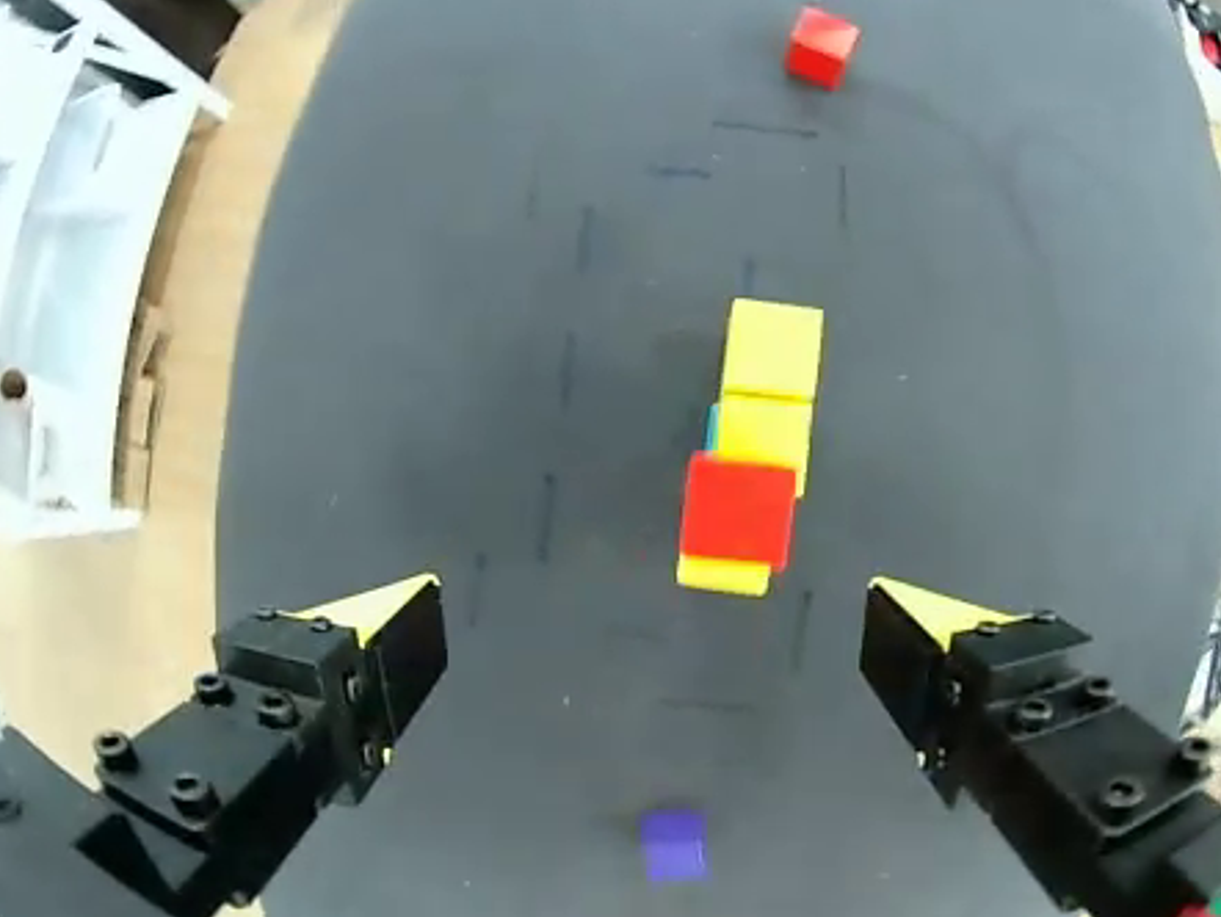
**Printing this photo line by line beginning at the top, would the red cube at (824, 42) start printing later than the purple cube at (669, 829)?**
no

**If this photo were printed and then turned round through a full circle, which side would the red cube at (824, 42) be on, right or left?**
right

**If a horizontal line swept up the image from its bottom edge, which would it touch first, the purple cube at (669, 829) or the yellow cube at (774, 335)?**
the purple cube

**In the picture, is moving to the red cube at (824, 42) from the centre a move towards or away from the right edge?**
towards

